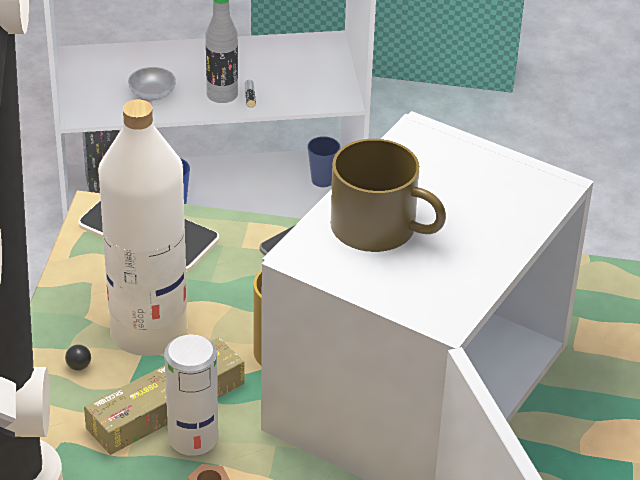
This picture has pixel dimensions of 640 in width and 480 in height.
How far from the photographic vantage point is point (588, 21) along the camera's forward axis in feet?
13.748

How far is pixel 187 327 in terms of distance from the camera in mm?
2030

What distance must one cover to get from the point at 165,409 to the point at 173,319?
120 millimetres

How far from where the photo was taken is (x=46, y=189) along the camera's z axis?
3.677 metres

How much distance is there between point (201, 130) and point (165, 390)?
197.0 cm

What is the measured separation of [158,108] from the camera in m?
3.384

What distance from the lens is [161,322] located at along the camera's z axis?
197.2cm

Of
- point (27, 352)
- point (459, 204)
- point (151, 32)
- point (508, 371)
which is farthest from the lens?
point (151, 32)

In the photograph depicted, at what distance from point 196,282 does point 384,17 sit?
189.7cm

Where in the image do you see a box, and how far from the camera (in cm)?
(149,403), 189.7 cm

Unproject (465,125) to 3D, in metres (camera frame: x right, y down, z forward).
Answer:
(0.314, -0.247, 3.876)

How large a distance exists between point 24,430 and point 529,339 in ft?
1.948

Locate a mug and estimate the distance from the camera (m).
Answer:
(378, 210), 1.746 m

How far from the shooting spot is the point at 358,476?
1.873 meters

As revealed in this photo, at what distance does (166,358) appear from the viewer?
181.3 centimetres

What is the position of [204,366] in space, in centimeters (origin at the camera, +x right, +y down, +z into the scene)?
(-11.6, 12.7, 180.5)

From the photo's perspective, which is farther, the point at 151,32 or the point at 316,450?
the point at 151,32

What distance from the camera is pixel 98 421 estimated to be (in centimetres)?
187.6

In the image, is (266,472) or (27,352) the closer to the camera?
(27,352)
